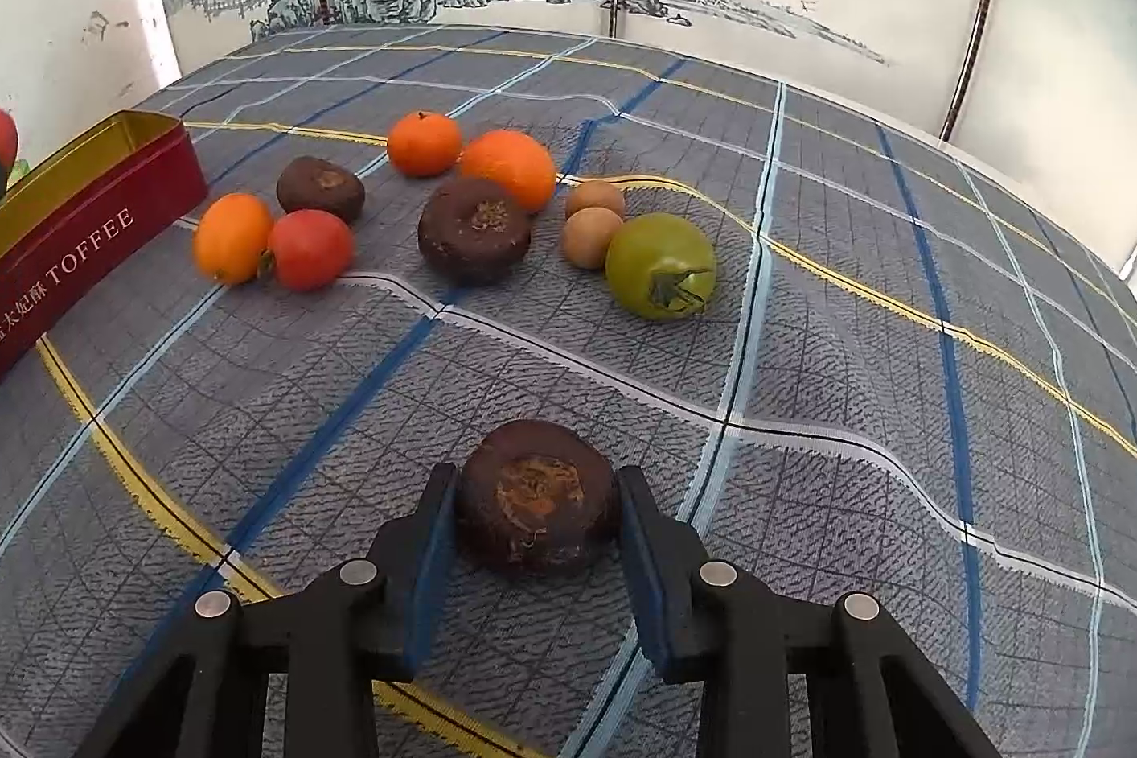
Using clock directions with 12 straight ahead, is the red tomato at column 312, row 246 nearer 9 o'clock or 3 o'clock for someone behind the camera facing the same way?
9 o'clock.
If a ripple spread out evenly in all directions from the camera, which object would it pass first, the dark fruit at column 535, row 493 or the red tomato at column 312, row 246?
The dark fruit.
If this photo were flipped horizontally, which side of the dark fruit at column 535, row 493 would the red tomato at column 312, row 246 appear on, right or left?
Right.
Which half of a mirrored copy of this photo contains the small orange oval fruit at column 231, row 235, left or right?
Right.
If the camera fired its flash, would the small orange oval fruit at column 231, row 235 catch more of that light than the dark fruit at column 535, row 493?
No.
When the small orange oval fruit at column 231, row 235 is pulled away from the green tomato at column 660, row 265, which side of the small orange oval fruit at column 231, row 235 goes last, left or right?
Right.
